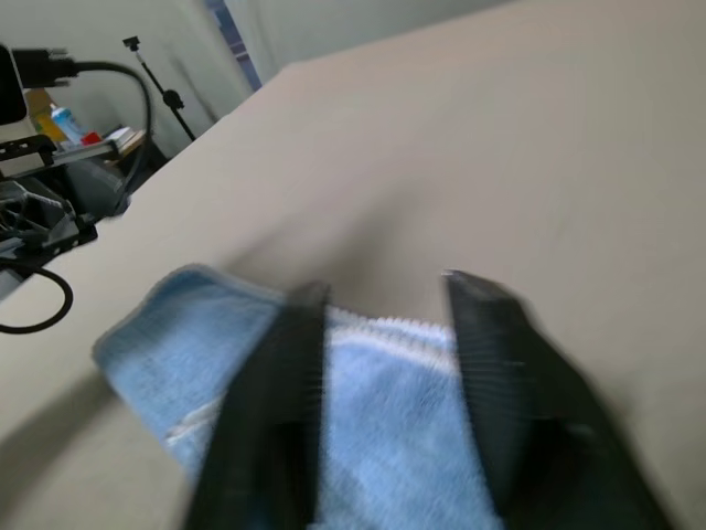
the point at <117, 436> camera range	27.0 centimeters
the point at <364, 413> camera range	19.9 centimeters
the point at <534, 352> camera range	6.9 centimeters
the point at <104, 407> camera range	29.8 centimeters
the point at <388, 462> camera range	17.9 centimeters
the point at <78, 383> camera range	33.4 centimeters
